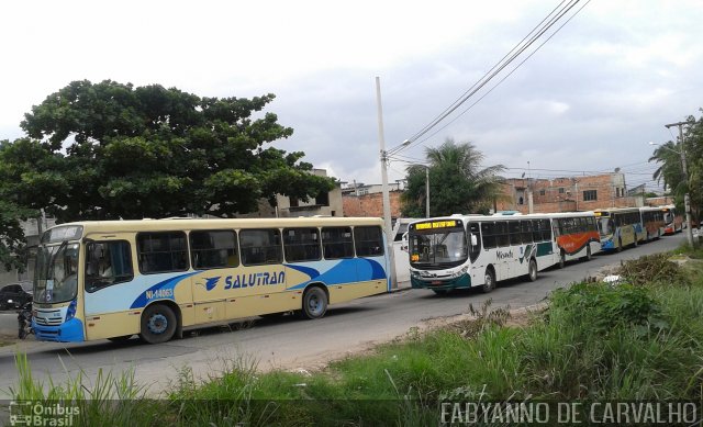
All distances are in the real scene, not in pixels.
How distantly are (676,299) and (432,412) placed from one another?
17.6ft

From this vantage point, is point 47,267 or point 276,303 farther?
point 276,303

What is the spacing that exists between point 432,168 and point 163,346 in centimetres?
3323

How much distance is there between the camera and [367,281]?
18781mm

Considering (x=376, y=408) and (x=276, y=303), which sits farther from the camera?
(x=276, y=303)

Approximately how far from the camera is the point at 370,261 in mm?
18953

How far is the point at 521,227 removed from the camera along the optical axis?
25.0 meters

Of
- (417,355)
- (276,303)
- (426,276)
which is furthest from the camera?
(426,276)

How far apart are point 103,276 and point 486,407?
9.43m

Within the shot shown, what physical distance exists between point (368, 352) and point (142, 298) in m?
6.24

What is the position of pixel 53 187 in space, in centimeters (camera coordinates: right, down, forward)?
(-810, -72, 1719)

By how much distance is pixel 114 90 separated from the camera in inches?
745

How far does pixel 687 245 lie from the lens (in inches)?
1547

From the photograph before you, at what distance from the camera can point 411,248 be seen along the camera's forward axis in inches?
848

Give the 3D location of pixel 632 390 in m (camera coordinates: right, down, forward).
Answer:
(2.80, 1.77, 6.32)

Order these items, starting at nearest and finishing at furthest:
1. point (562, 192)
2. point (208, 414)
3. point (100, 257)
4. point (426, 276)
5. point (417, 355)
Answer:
point (208, 414), point (417, 355), point (100, 257), point (426, 276), point (562, 192)

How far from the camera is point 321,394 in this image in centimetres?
658

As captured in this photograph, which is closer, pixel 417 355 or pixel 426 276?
pixel 417 355

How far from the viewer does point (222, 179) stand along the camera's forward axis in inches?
755

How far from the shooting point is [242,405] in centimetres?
553

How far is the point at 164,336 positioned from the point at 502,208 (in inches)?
2128

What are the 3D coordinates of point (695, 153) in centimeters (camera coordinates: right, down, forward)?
(1892, -332, 3478)

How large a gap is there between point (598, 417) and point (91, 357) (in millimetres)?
9707
